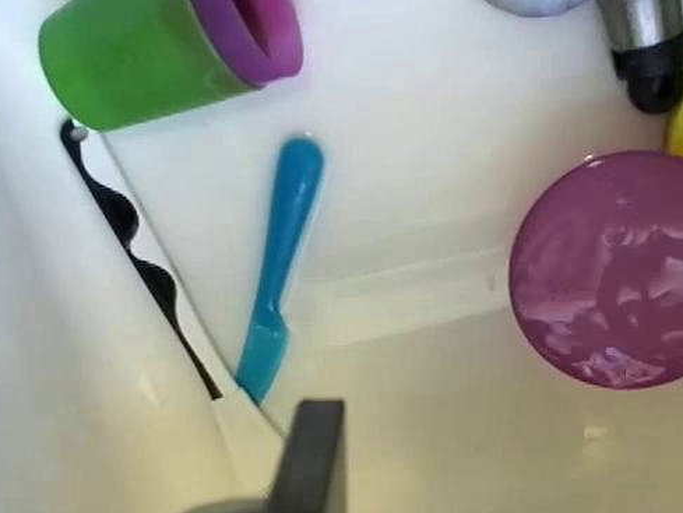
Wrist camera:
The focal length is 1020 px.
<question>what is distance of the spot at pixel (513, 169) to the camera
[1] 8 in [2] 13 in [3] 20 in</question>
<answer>3</answer>
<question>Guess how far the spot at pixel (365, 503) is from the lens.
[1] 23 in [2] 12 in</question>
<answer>1</answer>
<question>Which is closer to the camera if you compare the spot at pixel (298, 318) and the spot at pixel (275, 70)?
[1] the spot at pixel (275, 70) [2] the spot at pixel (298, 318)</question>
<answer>1</answer>
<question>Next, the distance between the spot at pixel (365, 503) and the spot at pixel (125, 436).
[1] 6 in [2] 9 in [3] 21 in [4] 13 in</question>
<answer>1</answer>
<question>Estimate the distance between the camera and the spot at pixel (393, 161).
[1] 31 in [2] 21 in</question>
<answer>2</answer>
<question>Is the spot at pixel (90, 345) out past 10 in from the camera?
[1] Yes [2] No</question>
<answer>1</answer>
